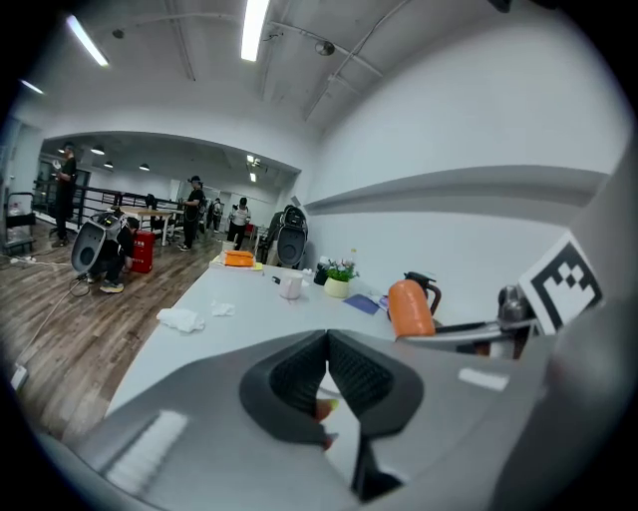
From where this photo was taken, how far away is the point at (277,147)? The depth is 7.1 feet.
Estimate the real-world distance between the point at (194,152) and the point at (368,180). approx 17.8 feet
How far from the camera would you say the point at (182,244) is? 8.9 feet from the camera.
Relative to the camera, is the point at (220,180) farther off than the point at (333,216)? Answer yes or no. Yes.
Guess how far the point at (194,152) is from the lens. That's 10.6 feet.
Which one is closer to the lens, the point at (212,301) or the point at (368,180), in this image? That's the point at (212,301).
